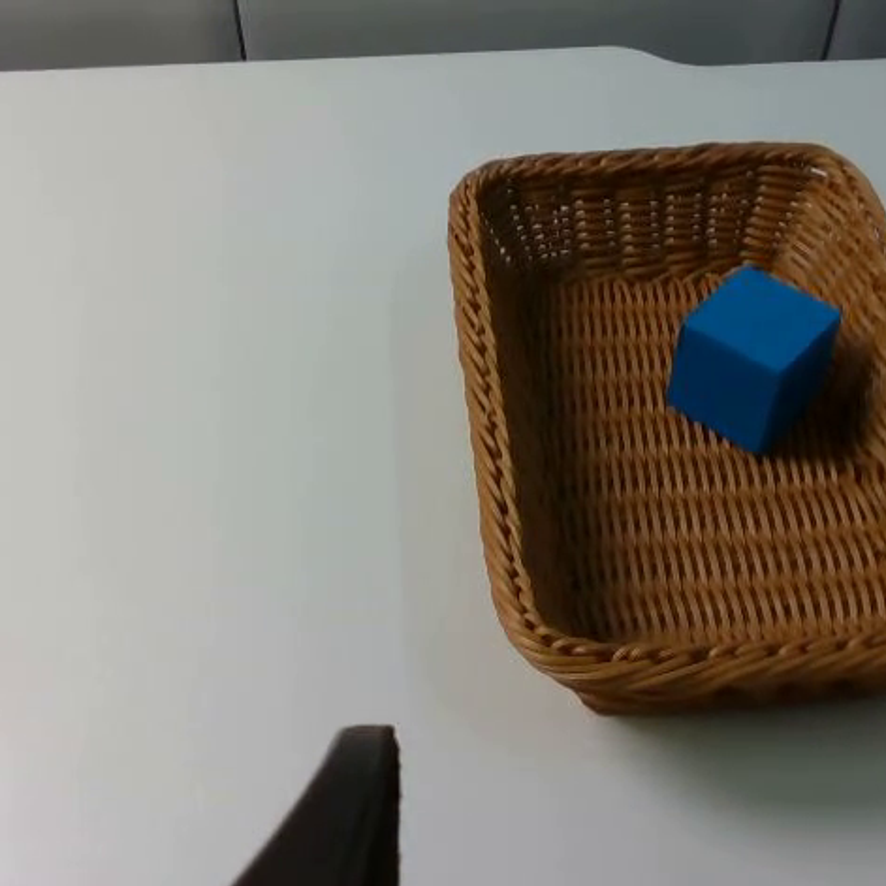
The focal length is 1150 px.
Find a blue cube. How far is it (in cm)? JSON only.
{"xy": [755, 347], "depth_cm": 48.4}
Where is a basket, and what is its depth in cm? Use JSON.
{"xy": [670, 569], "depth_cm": 47.7}
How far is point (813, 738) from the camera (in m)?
0.44
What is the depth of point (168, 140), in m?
0.71
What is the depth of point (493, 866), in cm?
40.8
